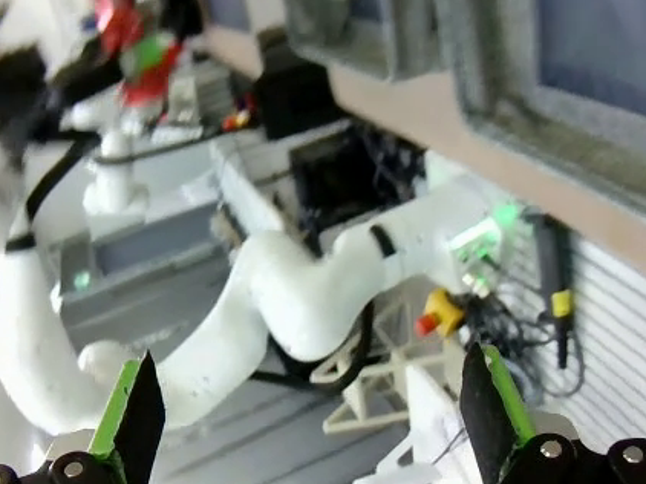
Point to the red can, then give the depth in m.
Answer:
[117,6], 0.451 m

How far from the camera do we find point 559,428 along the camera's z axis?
0.106 meters

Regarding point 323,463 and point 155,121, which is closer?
point 155,121

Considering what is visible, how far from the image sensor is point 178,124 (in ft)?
6.435

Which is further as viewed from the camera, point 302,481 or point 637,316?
point 302,481

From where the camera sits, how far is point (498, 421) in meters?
0.112

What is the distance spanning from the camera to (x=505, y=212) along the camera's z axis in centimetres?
83.5

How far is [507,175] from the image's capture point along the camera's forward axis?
58.3 centimetres

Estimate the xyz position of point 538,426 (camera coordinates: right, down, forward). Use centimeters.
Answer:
(4.5, 3.8, 10.6)

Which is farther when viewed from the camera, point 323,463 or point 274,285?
point 323,463

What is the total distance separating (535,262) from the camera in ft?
2.628

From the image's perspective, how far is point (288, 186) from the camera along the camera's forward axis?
2.976 m

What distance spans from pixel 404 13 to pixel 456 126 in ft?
0.557

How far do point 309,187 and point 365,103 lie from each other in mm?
1917

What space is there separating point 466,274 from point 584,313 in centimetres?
21.5

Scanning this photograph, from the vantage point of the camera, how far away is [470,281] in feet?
2.963

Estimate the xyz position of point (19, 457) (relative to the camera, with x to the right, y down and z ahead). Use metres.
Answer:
(-1.719, 1.272, 2.757)

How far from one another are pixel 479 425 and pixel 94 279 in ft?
17.099
